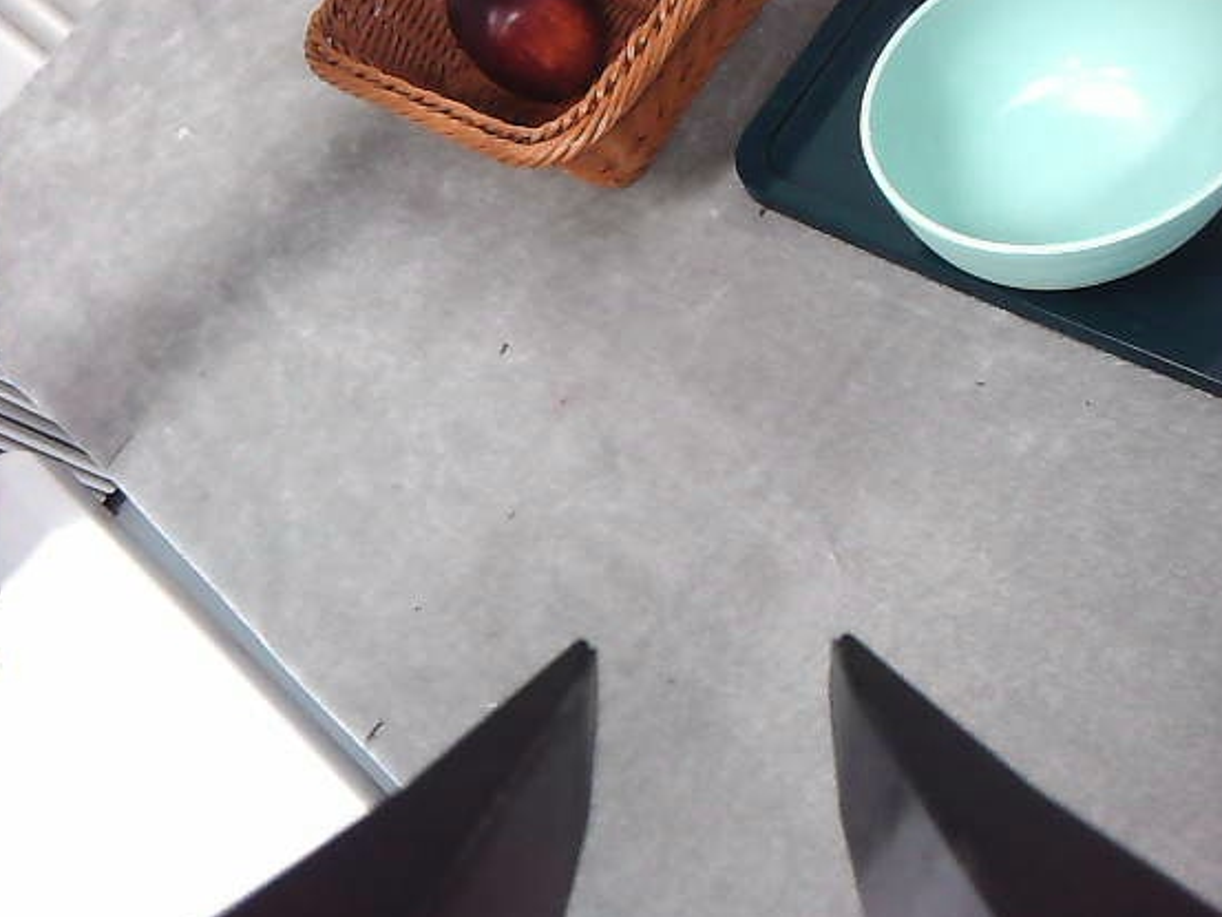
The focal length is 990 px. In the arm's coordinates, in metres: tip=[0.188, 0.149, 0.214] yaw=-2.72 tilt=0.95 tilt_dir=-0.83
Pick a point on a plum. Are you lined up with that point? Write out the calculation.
Plum: at (527, 18)
Where the gripper would land if it went straight down: (983, 853)
Error right in the image ≈ -0.134 m
Error up in the image ≈ 0.318 m
Image right, in the arm's axes = (cos(yaw), sin(yaw)) = (cos(-2.72), sin(-2.72)) = (-0.912, -0.409)
Image up, in the arm's axes = (-sin(yaw), cos(yaw)) = (0.409, -0.912)
Move = error right * image right + error up * image up = -0.134 * (-0.912, -0.409) + 0.318 * (0.409, -0.912) = (0.252, -0.235) m
Goal = tip + move = (0.188, 0.149) + (0.252, -0.235) = (0.440, -0.086) m
Length of the move = sqrt(0.252^2 + (-0.235)^2) = 0.345 m
Lined up (within 0.02 m)? 0.345 >= 0.02, so no
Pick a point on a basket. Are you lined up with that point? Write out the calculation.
Basket: at (606, 116)
Where the gripper would land if it went straight down: (983, 853)
Error right in the image ≈ -0.091 m
Error up in the image ≈ 0.244 m
Image right, in the arm's axes = (cos(yaw), sin(yaw)) = (cos(-2.72), sin(-2.72)) = (-0.912, -0.409)
Image up, in the arm's axes = (-sin(yaw), cos(yaw)) = (0.409, -0.912)
Move = error right * image right + error up * image up = -0.091 * (-0.912, -0.409) + 0.244 * (0.409, -0.912) = (0.183, -0.185) m
Goal = tip + move = (0.188, 0.149) + (0.183, -0.185) = (0.371, -0.036) m
Length of the move = sqrt(0.183^2 + (-0.185)^2) = 0.260 m
Lined up (within 0.02 m)? 0.260 >= 0.02, so no
